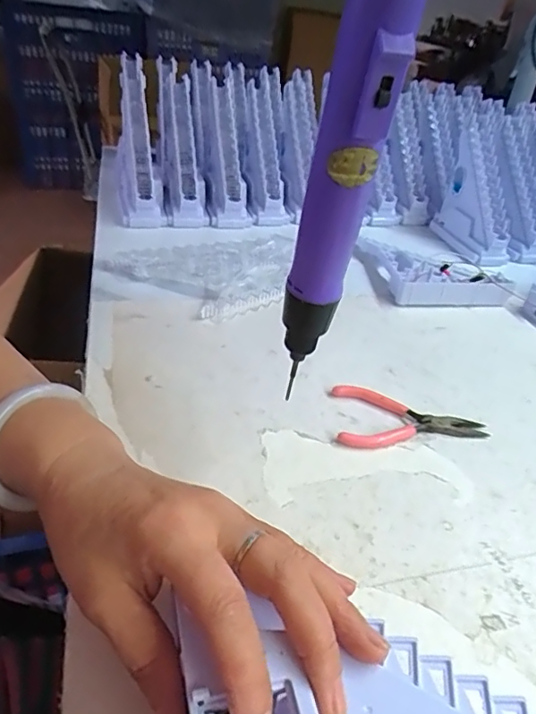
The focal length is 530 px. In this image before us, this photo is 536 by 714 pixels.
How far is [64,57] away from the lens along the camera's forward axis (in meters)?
2.12

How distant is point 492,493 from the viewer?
1.202 ft

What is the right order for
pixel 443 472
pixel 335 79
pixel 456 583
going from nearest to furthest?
pixel 335 79, pixel 456 583, pixel 443 472

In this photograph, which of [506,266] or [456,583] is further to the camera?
[506,266]

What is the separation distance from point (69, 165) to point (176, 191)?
1962mm

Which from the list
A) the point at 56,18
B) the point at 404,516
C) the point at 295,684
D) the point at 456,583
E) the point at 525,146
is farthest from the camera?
the point at 56,18

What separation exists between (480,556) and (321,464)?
0.11 m

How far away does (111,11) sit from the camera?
7.207ft

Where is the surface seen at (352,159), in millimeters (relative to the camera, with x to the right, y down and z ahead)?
(40, -94, 250)

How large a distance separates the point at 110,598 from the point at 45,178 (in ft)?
8.52

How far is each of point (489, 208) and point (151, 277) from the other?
0.43 metres

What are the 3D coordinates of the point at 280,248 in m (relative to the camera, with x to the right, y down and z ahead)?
(0.015, -0.126, 0.615)

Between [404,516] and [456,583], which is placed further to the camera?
[404,516]

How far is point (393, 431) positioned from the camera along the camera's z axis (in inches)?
15.78

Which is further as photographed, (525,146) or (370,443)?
(525,146)

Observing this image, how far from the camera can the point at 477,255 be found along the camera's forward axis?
678mm

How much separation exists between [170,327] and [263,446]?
0.17m

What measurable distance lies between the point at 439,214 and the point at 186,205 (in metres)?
0.35

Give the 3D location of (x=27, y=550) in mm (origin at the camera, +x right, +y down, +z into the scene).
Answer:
(-283, 228, 644)

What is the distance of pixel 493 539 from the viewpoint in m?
0.34

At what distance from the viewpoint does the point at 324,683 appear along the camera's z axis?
7.92 inches

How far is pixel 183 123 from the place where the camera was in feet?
2.21

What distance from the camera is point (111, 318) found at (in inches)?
19.26
